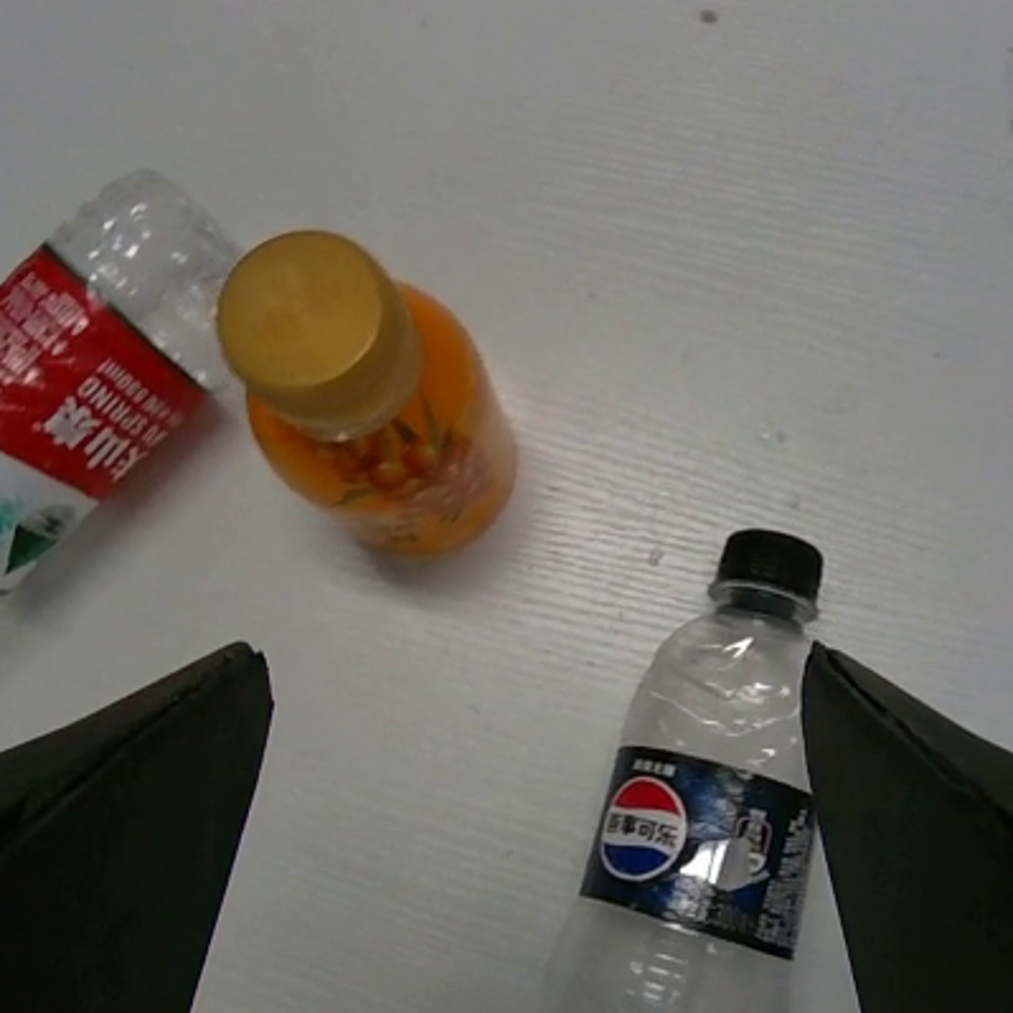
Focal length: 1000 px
- Could you figure out which of the red label at pixel (46,369) and the orange bottle at pixel (374,412) is farther away?
- The red label.
- need width of the blue label at pixel (701,849)
[centimeters]
- 5.3 cm.
- how wide is the orange bottle at pixel (374,412), more than 4 cm? (Y/N)
- Y.
- what is distance between the red label at pixel (46,369) and the blue label at pixel (701,849)
[centimeters]
- 22.2 cm.
